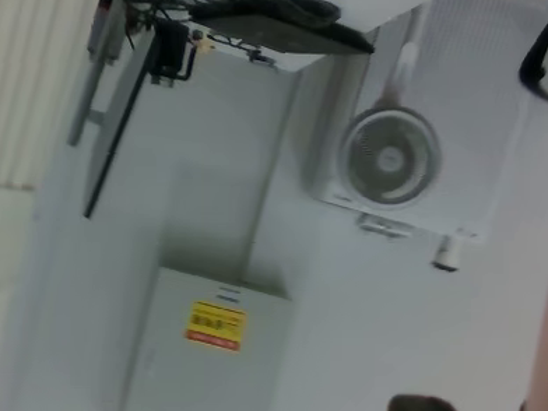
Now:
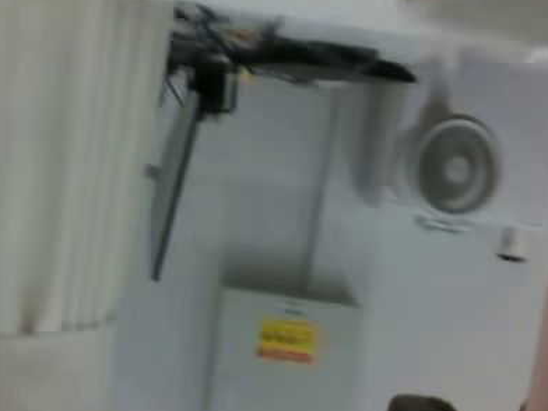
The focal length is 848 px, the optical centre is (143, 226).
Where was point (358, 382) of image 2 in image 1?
[281, 375]
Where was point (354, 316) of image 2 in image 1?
[285, 308]
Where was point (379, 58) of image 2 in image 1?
[341, 21]
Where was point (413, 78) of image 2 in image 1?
[368, 48]
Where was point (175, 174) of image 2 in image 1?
[121, 111]
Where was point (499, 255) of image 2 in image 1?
[433, 263]
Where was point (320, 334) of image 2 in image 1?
[250, 324]
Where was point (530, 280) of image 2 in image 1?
[460, 290]
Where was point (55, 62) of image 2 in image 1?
out of view
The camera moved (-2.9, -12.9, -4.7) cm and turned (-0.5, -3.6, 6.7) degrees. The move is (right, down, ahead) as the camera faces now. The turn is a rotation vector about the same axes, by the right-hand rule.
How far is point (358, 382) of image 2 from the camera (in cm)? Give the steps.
In image 1: (281, 375)
Lens distortion: small
With the camera's turn undone = (281, 375) rotated by (0.5, 3.6, -6.7) degrees = (352, 349)
Disparity in y = 349 - 382 = -33 px
Pixels from centre = 349 - 226 = 123 px
Depth = (focal length * move down - pixels from centre * move ahead) / disparity = (848 * (-12.9) - 123 * (-4.7)) / (-33) = (-10939.2 - (-578.1)) / (-33) = -10361.1 / (-33) = 314.0 cm
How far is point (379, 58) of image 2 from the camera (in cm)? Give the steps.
In image 1: (341, 21)
Lens distortion: small
With the camera's turn undone = (341, 21) rotated by (0.5, 3.6, -6.7) degrees = (372, -15)
Disparity in y = -15 - 58 = -73 px
Pixels from centre = -15 - 226 = -241 px
Depth = (focal length * move down - pixels from centre * move ahead) / disparity = (848 * (-12.9) - (-241) * (-4.7)) / (-73) = (-10939.2 - 1132.7) / (-73) = -12071.9 / (-73) = 165.4 cm
